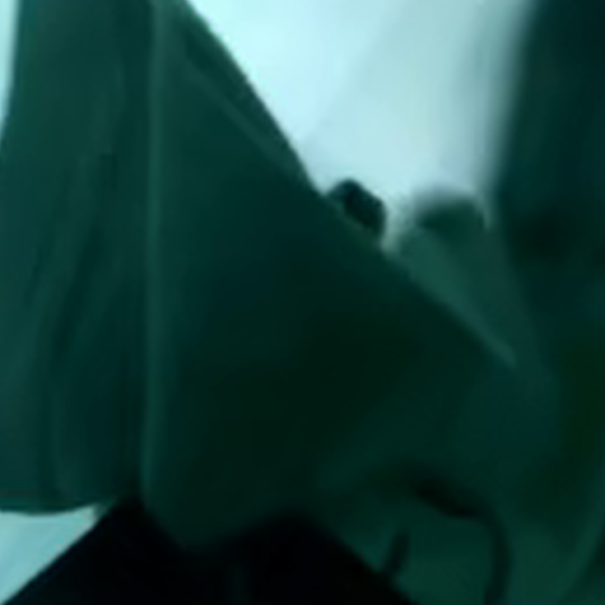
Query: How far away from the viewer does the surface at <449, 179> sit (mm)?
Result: Roughly 380 mm.
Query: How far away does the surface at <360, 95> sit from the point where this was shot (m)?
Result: Roughly 0.386 m.
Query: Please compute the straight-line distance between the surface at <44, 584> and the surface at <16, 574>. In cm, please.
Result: Roughly 28.9 cm.
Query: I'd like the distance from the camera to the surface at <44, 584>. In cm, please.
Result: Roughly 13.8 cm.
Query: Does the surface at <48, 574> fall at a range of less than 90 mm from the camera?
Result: No.
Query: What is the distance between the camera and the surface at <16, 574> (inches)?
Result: Roughly 16.0 in.
